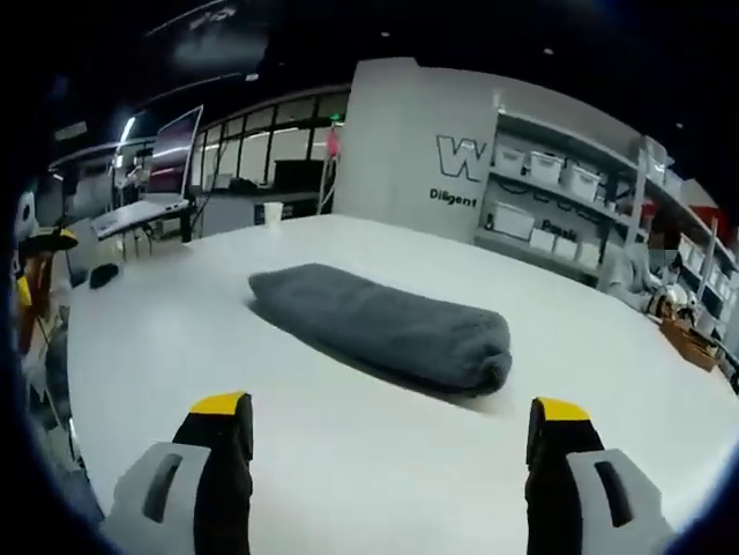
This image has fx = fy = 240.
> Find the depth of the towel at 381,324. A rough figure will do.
33 cm, roughly.
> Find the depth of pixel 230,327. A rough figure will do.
28 cm, roughly.
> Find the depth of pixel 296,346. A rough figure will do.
28 cm, roughly.
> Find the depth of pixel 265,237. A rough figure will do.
67 cm, roughly.
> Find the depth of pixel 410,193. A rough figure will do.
259 cm, roughly.
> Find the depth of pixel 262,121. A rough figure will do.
335 cm, roughly.
